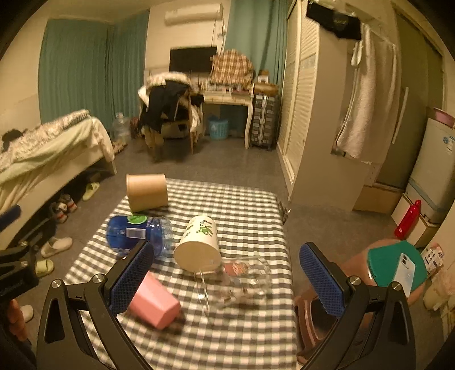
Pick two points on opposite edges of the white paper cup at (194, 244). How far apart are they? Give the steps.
Real size ≈ 6.4 cm
Edges: (174, 248), (218, 241)
Apparent size = sqrt((218 - 174)^2 + (248 - 241)^2) = 45 px
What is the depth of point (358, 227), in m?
1.054
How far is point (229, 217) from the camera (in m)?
0.379
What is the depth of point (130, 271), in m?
0.074
